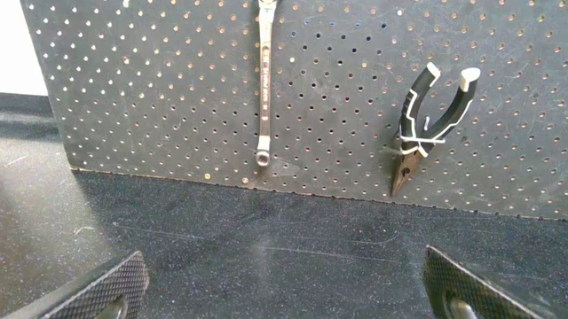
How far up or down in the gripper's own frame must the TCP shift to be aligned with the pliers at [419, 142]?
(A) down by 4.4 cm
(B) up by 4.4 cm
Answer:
(A)
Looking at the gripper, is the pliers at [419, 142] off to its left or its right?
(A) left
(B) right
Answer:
(B)
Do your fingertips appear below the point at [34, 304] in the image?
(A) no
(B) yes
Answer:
(A)
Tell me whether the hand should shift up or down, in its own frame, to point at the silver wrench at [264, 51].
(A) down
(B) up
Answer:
(B)
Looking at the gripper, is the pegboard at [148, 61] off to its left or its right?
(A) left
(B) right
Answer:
(A)
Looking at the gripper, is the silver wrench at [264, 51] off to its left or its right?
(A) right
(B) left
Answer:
(B)
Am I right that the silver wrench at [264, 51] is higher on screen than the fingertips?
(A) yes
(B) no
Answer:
(A)
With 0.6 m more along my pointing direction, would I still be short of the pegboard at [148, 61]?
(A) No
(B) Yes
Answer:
(A)
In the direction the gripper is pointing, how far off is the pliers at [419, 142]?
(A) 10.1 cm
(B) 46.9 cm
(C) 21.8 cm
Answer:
(C)
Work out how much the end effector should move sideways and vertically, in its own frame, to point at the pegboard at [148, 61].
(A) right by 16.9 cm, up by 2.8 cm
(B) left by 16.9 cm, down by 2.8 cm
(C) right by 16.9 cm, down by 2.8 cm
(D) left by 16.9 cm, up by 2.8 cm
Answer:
(D)
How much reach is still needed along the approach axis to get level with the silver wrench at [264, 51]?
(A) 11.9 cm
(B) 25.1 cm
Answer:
(B)
